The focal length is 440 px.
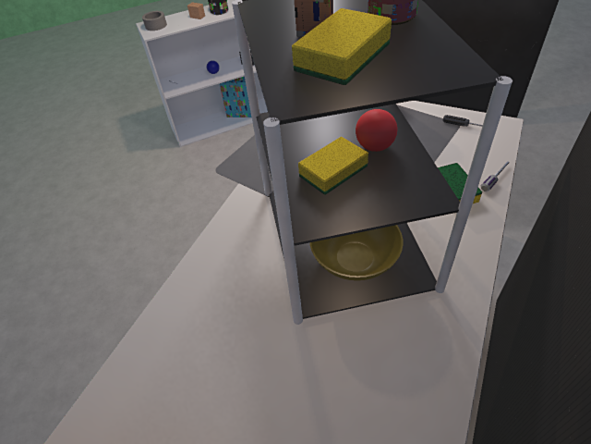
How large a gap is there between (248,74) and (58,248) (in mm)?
1598

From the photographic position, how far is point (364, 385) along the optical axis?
0.675 m

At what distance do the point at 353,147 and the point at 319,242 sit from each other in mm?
212

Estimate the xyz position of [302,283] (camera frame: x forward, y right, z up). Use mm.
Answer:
(802, 13, -112)

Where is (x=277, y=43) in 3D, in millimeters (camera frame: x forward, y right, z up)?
(572, -24, 233)

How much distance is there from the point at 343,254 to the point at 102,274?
1363 millimetres

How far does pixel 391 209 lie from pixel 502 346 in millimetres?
867

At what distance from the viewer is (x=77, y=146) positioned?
8.082 feet

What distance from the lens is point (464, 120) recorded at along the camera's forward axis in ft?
3.510

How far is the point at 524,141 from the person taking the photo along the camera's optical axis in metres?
2.212

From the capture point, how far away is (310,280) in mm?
804

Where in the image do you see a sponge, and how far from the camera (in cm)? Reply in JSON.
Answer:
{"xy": [342, 45], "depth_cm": 48.7}

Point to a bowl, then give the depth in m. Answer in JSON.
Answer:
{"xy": [359, 252], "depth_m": 0.834}

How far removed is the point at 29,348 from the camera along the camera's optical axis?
1634mm

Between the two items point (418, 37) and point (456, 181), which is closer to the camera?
point (418, 37)

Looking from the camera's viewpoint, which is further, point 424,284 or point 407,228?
point 407,228

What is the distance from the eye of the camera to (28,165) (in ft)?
7.816

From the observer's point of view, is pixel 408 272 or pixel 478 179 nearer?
pixel 478 179

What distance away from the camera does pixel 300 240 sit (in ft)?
1.996

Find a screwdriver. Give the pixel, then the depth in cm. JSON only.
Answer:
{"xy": [458, 120], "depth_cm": 107.6}
